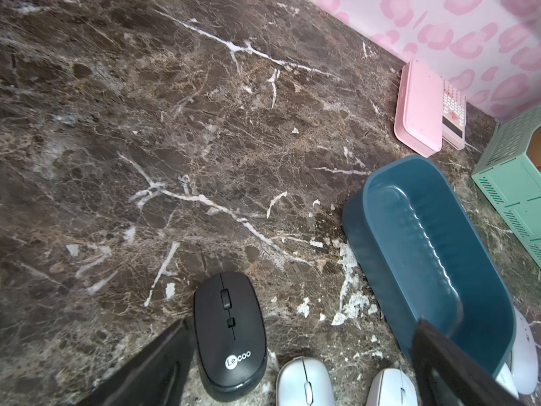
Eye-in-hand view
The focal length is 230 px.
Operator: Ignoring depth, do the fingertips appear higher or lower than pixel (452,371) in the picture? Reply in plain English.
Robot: The fingertips are higher in the picture.
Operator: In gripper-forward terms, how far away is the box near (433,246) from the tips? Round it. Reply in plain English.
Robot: Close to 22 cm.
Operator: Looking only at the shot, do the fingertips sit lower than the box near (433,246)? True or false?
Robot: True.
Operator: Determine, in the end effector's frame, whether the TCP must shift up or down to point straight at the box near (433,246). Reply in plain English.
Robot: It's down.
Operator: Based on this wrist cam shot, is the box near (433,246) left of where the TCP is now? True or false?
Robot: false
